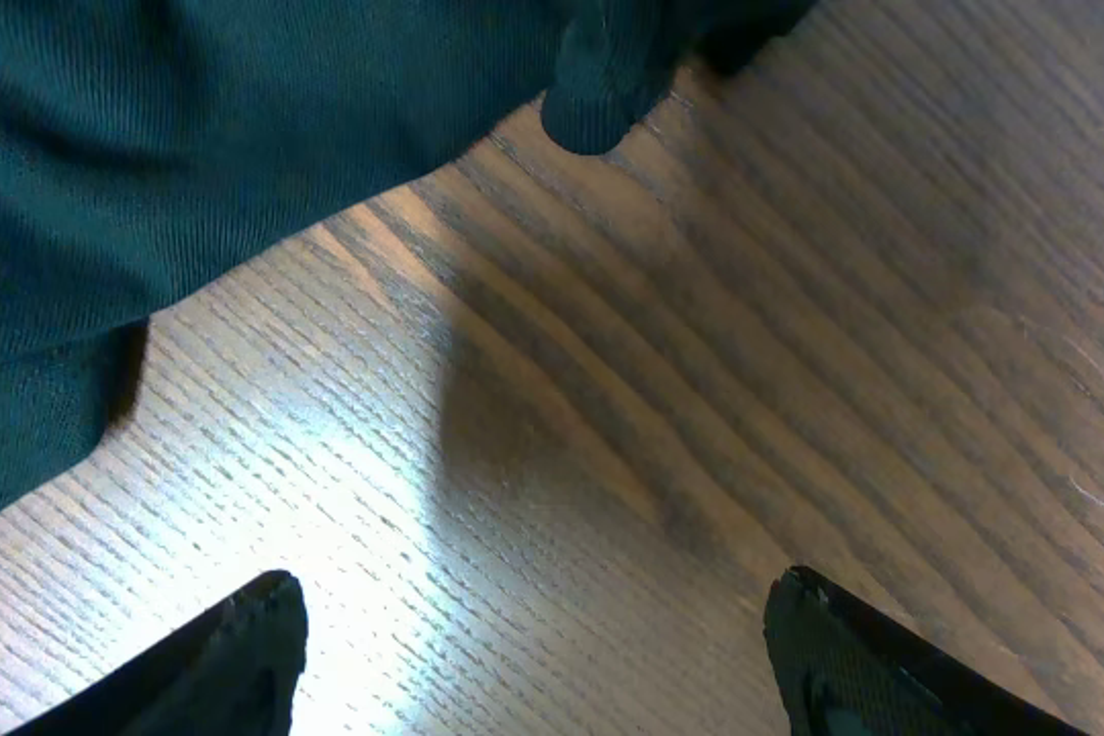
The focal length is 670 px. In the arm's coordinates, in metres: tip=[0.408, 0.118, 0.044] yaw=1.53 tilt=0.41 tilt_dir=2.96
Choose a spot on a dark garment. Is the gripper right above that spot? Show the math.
Dark garment: at (127, 135)
Where the gripper would land: (520, 508)
Error right in the picture ≈ -0.073 m
Error up in the picture ≈ 0.074 m
Picture right, in the arm's axes = (cos(yaw), sin(yaw)) = (cos(1.53), sin(1.53)) = (0.041, 0.999)
Picture up, in the arm's axes = (-sin(yaw), cos(yaw)) = (-0.999, 0.041)
Move = error right · picture right + error up · picture up = -0.073 · (0.041, 0.999) + 0.074 · (-0.999, 0.041) = (-0.077, -0.070) m
New position = tip + move = (0.408, 0.118) + (-0.077, -0.070) = (0.331, 0.048) m
Length of the move = √((-0.077)² + (-0.070)²) = 0.104 m
Lined up (within 0.02 m)? 0.104 ≥ 0.02, so no
